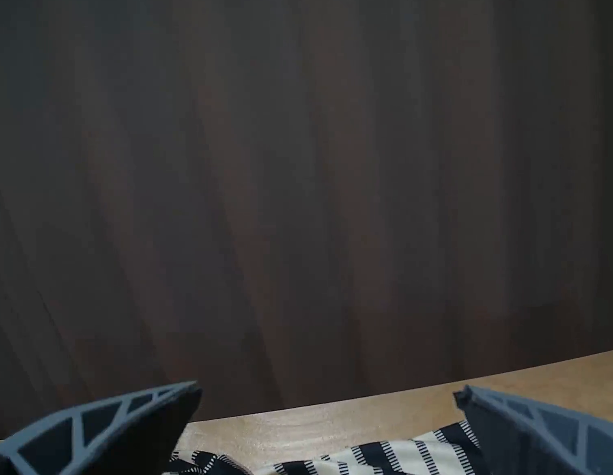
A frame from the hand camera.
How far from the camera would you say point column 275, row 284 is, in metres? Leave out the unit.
0.815
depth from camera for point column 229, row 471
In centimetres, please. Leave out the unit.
22.3
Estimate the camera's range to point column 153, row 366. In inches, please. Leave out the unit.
35.5
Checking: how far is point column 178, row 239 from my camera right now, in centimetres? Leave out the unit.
79.8
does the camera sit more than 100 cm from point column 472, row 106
no
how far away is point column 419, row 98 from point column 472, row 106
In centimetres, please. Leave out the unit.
9.6
